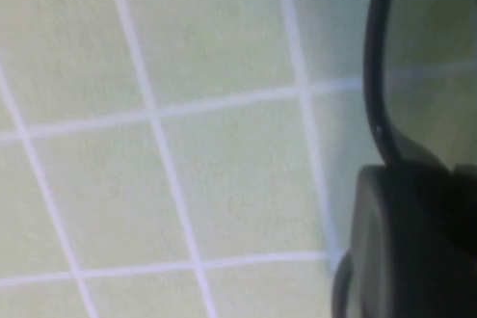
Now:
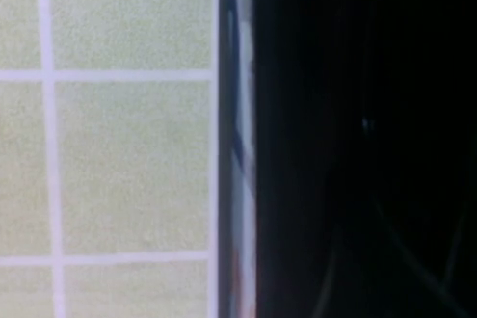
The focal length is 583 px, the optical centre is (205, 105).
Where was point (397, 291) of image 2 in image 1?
on the gripper
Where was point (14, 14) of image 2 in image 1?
out of view
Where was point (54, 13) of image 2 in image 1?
out of view
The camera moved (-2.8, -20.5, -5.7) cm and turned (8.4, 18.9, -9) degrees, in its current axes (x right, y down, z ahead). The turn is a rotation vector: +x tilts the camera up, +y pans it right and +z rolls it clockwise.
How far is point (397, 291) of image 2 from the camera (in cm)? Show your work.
Same point in image 1: it moves with the camera, so can't triangulate
Depth: about 7.1 cm
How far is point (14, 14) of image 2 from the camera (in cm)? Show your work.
Same point in image 1: out of view, so can't triangulate
Depth: about 13.2 cm
